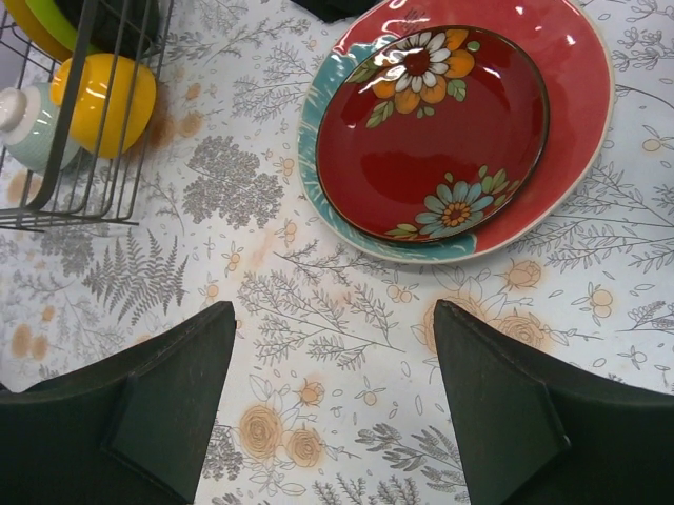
sensor-to-spot at (348, 210) distance - 0.29 metres
the spot at (184, 242) camera distance - 0.40 metres
larger camera distance the spot at (631, 126) or the spot at (1, 304) - The spot at (1, 304)
the spot at (518, 46) depth from viewpoint - 0.26 metres
the spot at (611, 46) depth (from camera) - 0.26 metres
